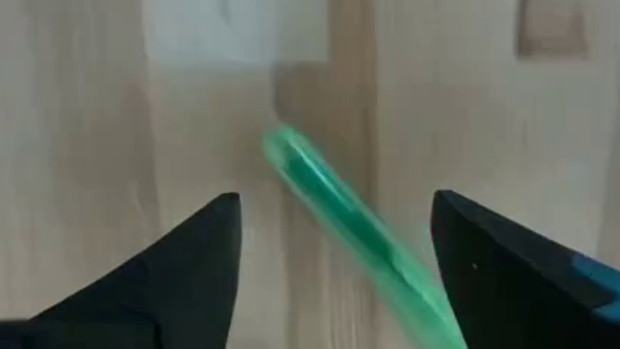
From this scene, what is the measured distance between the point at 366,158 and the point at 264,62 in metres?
0.035

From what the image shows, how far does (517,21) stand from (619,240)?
6.4 centimetres

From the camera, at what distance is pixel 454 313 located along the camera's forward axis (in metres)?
0.099

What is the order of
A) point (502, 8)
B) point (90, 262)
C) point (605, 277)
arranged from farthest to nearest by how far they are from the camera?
point (90, 262) > point (502, 8) > point (605, 277)

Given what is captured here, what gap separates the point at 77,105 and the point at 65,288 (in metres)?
0.052

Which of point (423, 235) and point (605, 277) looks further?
point (423, 235)

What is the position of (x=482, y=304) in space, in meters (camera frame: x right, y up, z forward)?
(0.030, -0.022, 0.087)

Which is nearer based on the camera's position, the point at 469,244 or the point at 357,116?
the point at 469,244

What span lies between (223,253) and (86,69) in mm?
66

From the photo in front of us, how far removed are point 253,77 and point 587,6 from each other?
8.2 cm

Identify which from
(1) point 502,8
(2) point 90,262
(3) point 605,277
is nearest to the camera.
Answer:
(3) point 605,277

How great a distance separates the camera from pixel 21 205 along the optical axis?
129 millimetres

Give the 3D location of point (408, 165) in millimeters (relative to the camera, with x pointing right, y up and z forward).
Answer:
(25, 2, 125)

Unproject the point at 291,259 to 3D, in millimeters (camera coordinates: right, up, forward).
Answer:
(-5, -23, 133)

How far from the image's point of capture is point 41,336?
0.035m

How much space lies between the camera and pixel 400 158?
0.125 meters

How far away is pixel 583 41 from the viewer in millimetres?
116

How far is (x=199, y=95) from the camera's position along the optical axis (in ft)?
0.395

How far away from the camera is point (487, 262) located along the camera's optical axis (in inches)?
3.32

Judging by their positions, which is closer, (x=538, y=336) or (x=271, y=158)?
(x=538, y=336)

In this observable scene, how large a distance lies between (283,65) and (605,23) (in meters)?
0.078

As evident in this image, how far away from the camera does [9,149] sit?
0.125 meters

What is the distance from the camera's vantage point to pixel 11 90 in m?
0.120
